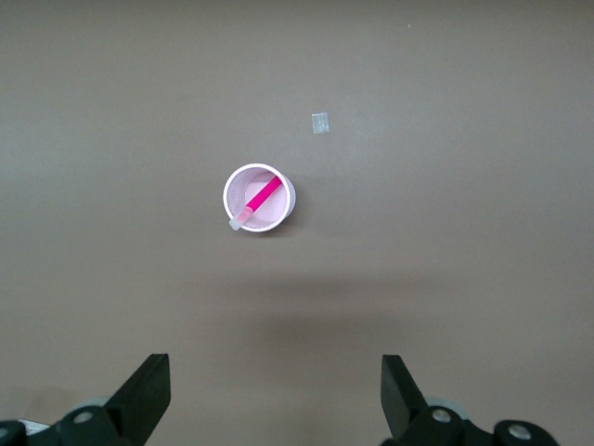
Question: Note to self: check how much farther the surface at 49,237 is from the camera than the surface at 459,33. Report lengths in centimeters.
Answer: 9cm

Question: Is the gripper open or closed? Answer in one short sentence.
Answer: The gripper is open.

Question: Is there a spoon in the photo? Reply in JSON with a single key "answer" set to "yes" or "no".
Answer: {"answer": "no"}

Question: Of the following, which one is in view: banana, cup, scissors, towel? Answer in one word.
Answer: Cup

